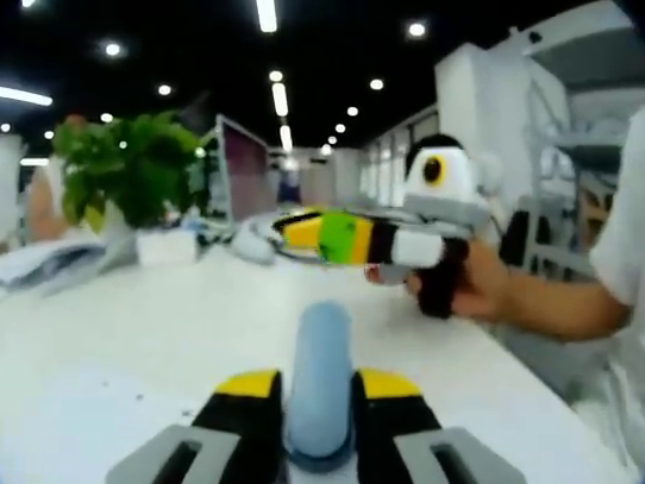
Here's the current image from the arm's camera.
Q: How far does the monitor at (244, 168) lie from the point of view of this shot?
A: 0.559 m
Q: From where this photo was taken, how far away is the point at (274, 360)?
A: 0.149 m
Q: Say how far the leafy green plant at (125, 168) is from the monitor at (244, 168).
A: 0.309 m
Q: quick q: the pale blue upright cylinder at (320, 376) farther from cam than the point at (434, 237)?
A: No
Q: Based on this photo, what's the distance between the point at (437, 396) and the pale blue upright cylinder at (320, 376)?
A: 0.084 m
Q: How far back from the lens is the leafy green plant at (125, 168)?
A: 0.274 m
Q: The point at (515, 300) closer than the point at (437, 396)?
A: No
Q: How far away does the point at (186, 307) sit from the point where this was shot?
A: 0.214 m
